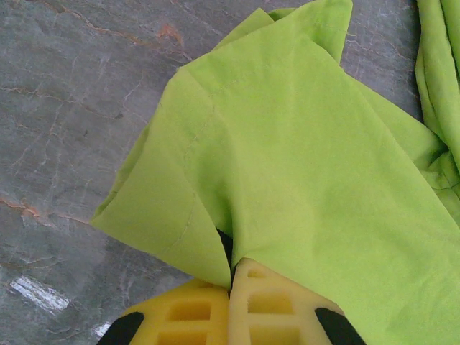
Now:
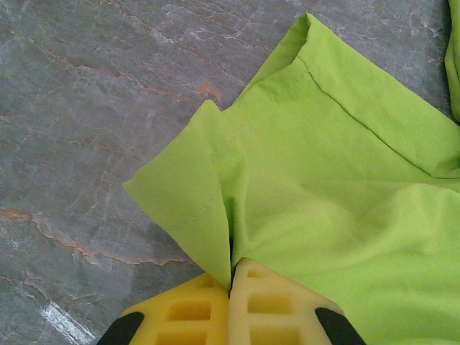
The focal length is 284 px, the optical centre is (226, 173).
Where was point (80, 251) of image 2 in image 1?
[31, 213]
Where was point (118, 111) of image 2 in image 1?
[64, 55]
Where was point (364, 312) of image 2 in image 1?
[333, 261]
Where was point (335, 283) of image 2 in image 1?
[305, 234]
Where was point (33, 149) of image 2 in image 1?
out of view
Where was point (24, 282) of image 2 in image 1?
out of view
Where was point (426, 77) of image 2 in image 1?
[400, 25]
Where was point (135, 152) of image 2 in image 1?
[88, 102]
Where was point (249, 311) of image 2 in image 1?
on the gripper
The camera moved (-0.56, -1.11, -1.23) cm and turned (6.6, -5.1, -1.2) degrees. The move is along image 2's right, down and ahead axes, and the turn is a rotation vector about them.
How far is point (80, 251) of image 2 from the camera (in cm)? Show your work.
Match in image 1: (31, 213)
Lens distortion: small
With the camera's turn undone = (31, 213) rotated by (-6.6, 5.1, 1.2) degrees = (61, 240)
Shift in x = 61 - 80 = -19 px
Pixels from centre = 61 - 226 = -165 px
Depth = (focal length * move right - pixels from centre * move ahead) / shift = (284 * (-0.56) - (-165) * (-1.23)) / (-19) = (-159.04 - 202.95) / (-19) = -361.99 / (-19) = 19.1 cm
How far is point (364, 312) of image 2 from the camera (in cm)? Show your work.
Match in image 1: (333, 261)
Lens distortion: small
With the camera's turn undone = (333, 261) rotated by (-6.6, 5.1, 1.2) degrees = (366, 306)
Shift in y = 306 - 312 = -6 px, too small to triangulate
Estimated depth ≈ 19.8 cm
